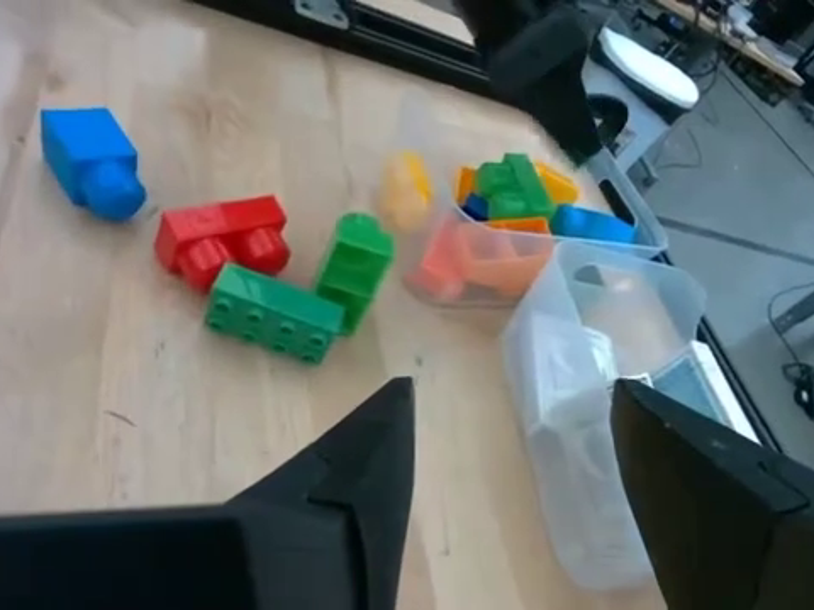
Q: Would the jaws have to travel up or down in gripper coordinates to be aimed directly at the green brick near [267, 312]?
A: down
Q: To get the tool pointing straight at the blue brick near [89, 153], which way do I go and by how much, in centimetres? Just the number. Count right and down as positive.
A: -20.1, -3.2
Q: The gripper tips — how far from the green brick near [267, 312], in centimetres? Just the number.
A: 19.8
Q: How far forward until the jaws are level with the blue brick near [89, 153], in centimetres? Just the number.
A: 18.7
